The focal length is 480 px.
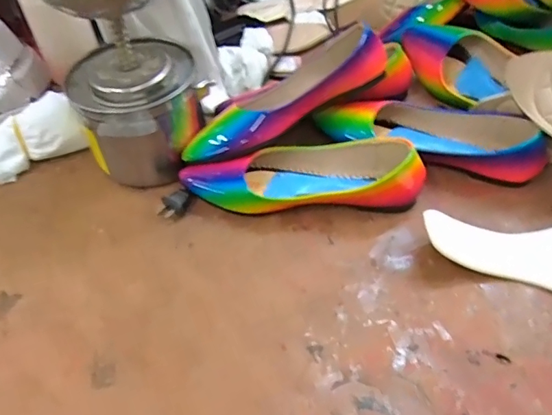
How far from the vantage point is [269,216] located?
1.648 ft

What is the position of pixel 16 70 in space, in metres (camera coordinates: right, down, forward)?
(-0.352, -0.186, 0.646)

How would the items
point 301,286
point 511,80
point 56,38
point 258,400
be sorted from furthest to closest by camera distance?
point 56,38
point 511,80
point 301,286
point 258,400

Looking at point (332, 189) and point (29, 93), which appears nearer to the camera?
point (332, 189)

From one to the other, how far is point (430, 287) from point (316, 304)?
10.8 cm

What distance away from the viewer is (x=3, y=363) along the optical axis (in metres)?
0.414

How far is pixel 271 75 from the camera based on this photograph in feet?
2.299

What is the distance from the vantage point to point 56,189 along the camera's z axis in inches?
21.50

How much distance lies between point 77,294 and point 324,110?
0.339m

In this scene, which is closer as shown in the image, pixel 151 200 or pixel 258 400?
pixel 258 400

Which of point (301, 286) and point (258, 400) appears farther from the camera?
point (301, 286)

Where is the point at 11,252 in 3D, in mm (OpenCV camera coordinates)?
(-274, 46, 494)

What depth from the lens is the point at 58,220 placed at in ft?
1.709

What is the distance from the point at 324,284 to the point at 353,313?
39 millimetres

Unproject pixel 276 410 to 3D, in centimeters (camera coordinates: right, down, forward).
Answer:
(0.1, 16.1, 38.0)

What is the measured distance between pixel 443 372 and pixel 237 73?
463mm

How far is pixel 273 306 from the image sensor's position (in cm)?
43.8

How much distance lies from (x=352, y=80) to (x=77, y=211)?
338mm

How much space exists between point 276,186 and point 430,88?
25.4 centimetres

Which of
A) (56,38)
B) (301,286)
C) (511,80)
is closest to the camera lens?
(301,286)

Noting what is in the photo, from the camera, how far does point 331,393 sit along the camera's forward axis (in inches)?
15.20

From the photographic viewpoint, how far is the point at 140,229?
0.506 m

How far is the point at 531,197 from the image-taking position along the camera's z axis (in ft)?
1.686
